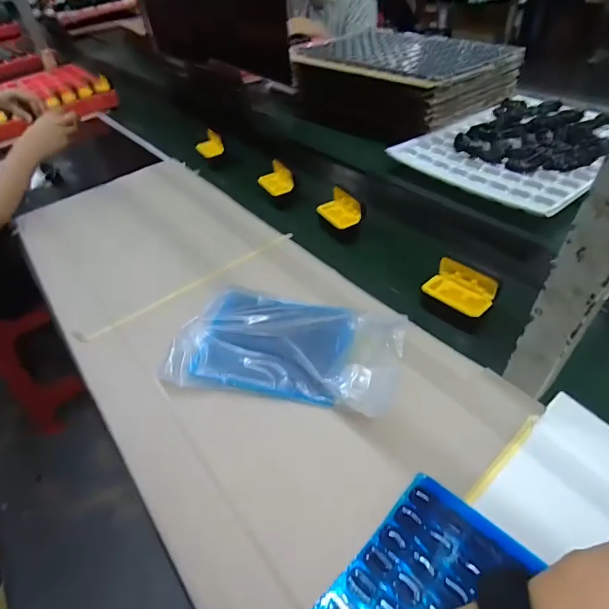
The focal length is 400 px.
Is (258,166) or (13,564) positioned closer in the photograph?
(258,166)

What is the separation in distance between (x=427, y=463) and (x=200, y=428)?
0.787 ft

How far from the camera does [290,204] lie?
755 millimetres

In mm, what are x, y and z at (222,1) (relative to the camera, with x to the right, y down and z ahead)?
(-310, -1144, 1504)

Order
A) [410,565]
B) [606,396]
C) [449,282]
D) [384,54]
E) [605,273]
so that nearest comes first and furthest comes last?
[605,273] → [410,565] → [449,282] → [606,396] → [384,54]

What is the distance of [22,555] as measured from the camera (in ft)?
3.658

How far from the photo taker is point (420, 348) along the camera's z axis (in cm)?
48.9

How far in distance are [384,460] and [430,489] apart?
0.050 metres

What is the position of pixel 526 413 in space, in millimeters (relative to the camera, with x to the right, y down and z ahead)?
(228, 112, 410)

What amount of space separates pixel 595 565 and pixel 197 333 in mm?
438

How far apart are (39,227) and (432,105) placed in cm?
82.2

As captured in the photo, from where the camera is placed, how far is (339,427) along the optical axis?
42.1 cm

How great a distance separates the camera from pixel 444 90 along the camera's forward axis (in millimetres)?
868

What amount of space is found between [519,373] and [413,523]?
0.182m

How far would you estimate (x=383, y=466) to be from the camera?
39.7cm

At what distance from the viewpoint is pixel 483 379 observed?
443 mm

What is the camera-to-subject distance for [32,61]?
183.0cm

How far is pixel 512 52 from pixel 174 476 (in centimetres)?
118.9

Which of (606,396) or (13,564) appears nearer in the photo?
(606,396)

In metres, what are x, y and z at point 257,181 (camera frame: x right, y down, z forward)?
(-0.096, -0.252, 0.813)

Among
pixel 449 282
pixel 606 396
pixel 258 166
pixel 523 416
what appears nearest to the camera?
pixel 523 416

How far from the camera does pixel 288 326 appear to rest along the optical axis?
50.1 cm

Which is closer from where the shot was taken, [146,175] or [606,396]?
[606,396]
